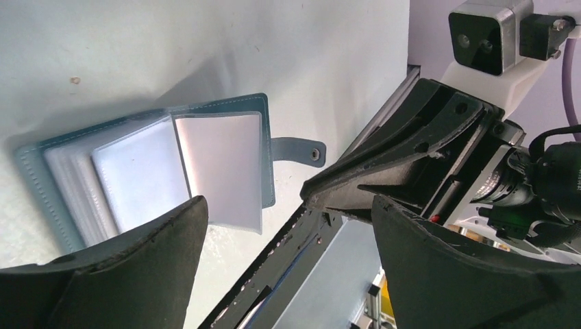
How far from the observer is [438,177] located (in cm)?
19.4

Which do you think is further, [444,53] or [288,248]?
[444,53]

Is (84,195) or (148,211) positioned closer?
(84,195)

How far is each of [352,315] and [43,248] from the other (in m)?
0.728

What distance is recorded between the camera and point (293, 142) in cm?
25.2

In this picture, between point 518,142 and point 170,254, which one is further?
point 518,142

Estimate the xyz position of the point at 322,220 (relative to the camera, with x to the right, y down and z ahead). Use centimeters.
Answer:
(4.6, 8.3, 44.9)

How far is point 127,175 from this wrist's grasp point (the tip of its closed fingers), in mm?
96

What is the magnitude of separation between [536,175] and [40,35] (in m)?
0.319

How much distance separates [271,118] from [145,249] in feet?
0.745

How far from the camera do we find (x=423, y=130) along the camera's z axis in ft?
0.625

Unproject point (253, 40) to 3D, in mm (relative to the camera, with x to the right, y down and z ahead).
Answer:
(-33, -108, 253)

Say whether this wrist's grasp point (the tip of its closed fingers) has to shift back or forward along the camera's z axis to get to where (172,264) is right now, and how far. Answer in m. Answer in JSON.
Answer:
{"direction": "back", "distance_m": 0.044}

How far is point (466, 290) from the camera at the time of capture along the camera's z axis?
6.8 cm

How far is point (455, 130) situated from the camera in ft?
0.579

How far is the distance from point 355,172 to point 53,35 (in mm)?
181

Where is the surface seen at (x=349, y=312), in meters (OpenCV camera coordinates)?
(0.139, 0.358, 0.714)

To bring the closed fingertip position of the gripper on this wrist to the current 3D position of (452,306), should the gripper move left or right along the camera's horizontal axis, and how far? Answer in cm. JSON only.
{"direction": "right", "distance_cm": 4.2}

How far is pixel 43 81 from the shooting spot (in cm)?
15.0

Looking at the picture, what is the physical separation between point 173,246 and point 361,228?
1.822 ft

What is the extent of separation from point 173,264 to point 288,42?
24.5 centimetres

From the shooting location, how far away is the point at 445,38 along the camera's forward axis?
1.889 ft

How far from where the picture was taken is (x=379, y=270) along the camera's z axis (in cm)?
84.9

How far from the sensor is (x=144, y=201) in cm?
18.1

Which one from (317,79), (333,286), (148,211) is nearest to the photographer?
(148,211)

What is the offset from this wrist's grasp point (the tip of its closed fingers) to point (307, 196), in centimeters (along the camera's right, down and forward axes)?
(1.1, 0.2, 4.1)

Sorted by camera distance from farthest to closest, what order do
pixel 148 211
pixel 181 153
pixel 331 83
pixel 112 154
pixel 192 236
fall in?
1. pixel 331 83
2. pixel 181 153
3. pixel 148 211
4. pixel 112 154
5. pixel 192 236
